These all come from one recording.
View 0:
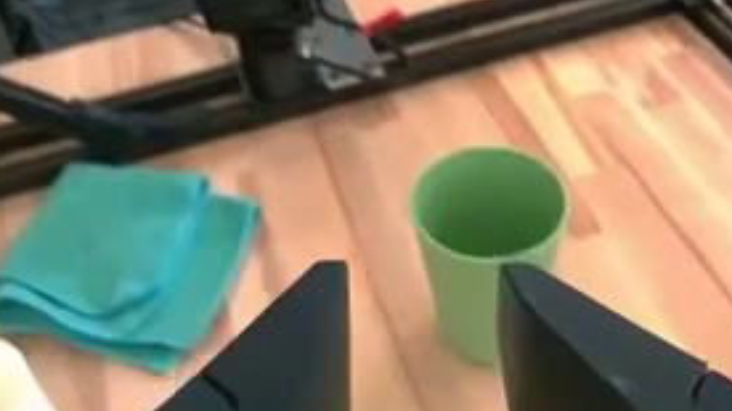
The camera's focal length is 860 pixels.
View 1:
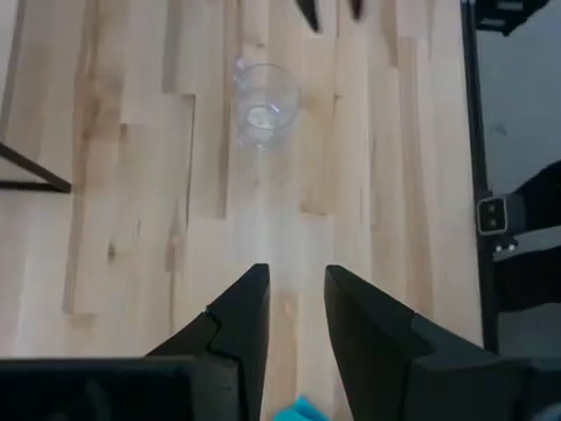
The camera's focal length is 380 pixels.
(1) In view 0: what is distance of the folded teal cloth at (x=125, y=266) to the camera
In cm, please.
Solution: 61.5 cm
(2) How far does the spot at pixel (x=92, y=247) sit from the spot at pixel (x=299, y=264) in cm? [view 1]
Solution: 24.1 cm
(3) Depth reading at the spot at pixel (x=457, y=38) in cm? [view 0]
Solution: 76.9 cm
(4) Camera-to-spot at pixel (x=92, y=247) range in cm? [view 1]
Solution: 42.1 cm
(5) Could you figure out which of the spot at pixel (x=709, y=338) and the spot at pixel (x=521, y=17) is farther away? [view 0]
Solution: The spot at pixel (x=521, y=17)
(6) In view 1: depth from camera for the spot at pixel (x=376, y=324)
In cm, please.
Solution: 7.0 cm
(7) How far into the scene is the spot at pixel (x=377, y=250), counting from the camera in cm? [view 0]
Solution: 62.4 cm
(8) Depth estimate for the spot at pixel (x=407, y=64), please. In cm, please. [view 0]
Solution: 74.0 cm
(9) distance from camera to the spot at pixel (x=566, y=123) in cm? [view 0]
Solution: 69.2 cm
